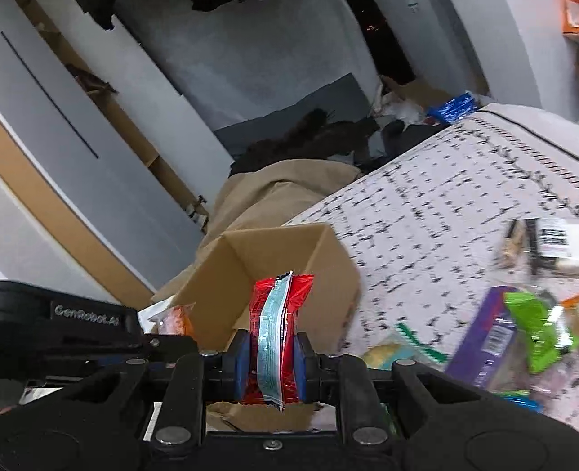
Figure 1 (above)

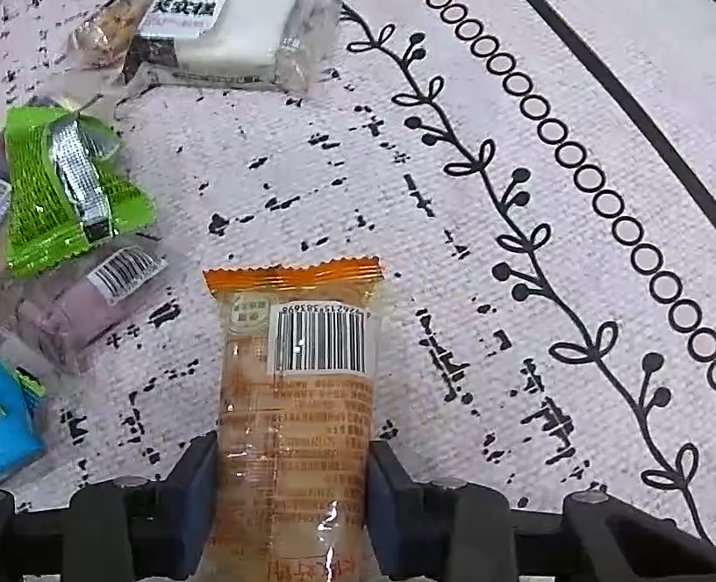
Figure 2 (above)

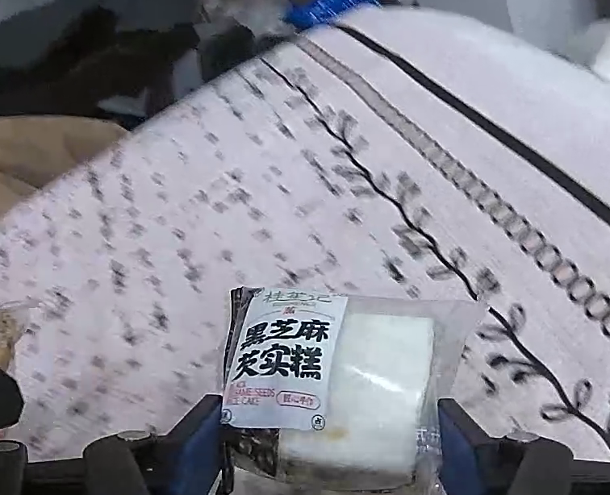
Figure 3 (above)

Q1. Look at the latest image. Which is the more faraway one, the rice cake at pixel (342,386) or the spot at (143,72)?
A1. The spot at (143,72).

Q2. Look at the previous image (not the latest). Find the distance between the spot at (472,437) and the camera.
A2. I'd say 16.8 centimeters.

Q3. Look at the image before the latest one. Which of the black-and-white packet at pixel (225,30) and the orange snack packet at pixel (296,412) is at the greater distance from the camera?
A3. The black-and-white packet is farther.

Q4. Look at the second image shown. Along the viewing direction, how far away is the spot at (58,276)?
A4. Looks like 17.4 centimeters.

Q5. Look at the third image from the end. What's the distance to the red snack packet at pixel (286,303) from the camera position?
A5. Roughly 13.3 centimeters.

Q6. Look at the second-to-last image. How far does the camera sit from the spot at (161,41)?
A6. I'd estimate 21.7 centimeters.

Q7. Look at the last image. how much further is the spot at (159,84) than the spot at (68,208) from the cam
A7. Close to 92.5 centimeters.

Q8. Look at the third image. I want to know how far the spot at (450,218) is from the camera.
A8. 26.7 centimeters from the camera.

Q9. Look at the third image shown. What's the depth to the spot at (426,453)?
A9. 12.3 centimeters from the camera.

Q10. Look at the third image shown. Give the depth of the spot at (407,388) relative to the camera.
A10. Maybe 13.1 centimeters.

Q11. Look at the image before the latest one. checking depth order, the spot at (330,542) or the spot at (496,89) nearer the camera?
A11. The nearer one is the spot at (330,542).

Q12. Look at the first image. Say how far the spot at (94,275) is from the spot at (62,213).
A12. Straight line: 24.3 centimeters.

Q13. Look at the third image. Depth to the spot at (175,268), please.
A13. That's 31.7 centimeters.

